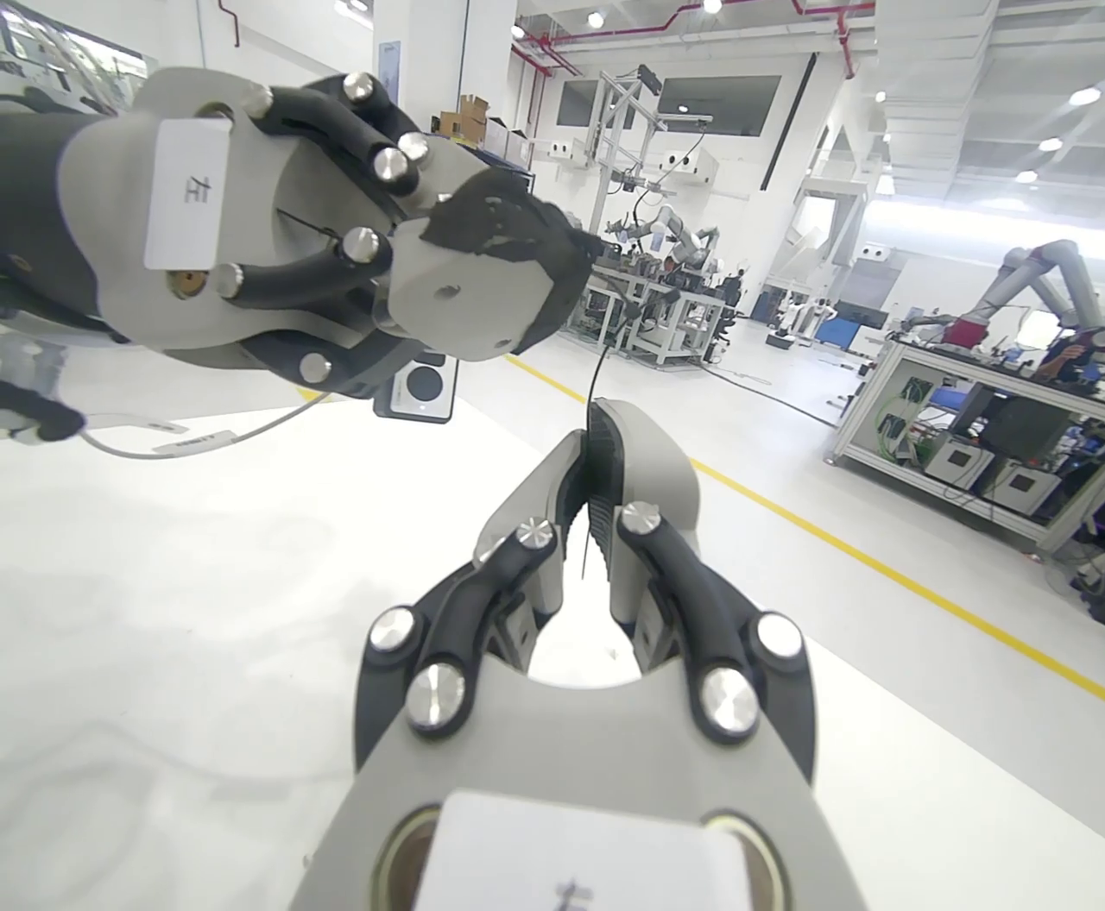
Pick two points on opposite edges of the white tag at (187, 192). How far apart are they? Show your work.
Physical size ≈ 4.0 cm
Endpoints: (180, 269), (195, 119)
Size in the image = √((195 − 180)² + (269 − 119)²) = 151 px
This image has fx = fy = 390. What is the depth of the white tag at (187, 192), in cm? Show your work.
Distance from the camera = focal length × physical size ÷ size in the image = 390 × 4.0 ÷ 151 = 10.3 cm
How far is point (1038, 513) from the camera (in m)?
2.24
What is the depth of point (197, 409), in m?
1.56
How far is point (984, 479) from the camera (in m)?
2.35
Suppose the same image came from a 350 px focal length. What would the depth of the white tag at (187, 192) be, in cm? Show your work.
Distance from the camera = focal length × physical size ÷ size in the image = 350 × 4.0 ÷ 151 = 9.3 cm
